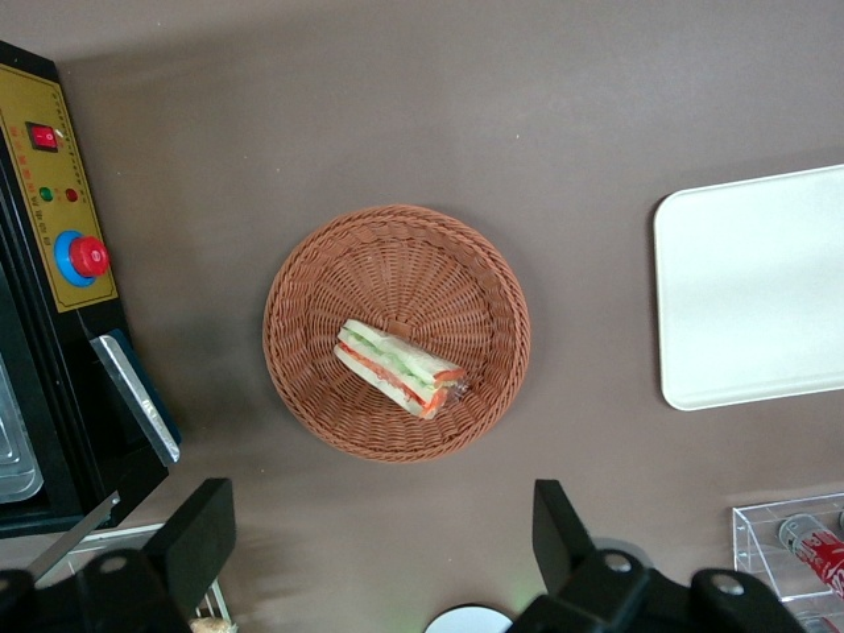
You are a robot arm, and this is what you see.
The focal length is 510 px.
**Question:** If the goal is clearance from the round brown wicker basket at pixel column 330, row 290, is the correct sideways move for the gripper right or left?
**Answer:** right

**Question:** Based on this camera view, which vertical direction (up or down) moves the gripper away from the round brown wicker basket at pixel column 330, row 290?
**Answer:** down

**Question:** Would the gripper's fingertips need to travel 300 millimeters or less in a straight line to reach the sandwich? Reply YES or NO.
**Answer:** NO

